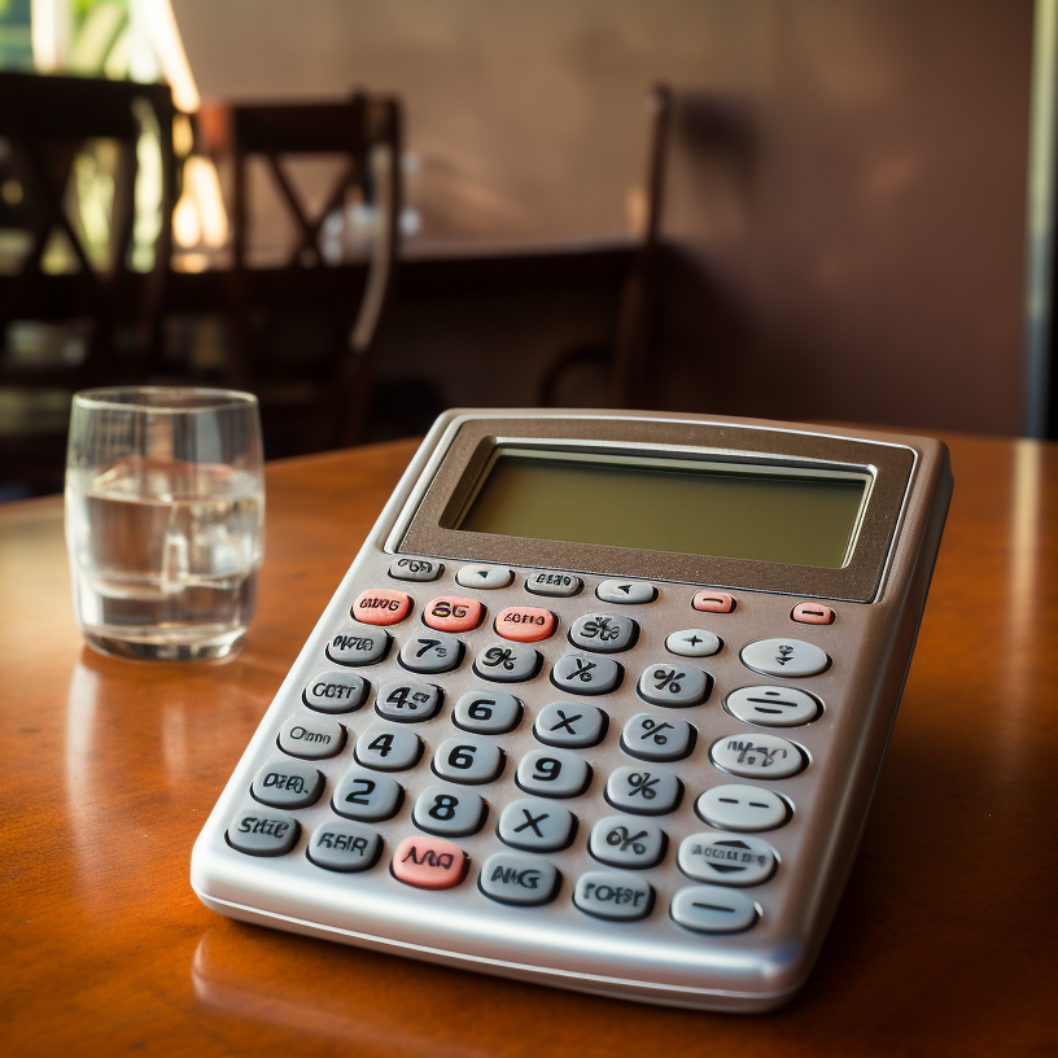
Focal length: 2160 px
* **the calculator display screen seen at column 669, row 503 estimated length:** 8 cm
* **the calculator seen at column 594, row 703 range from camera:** 42 cm
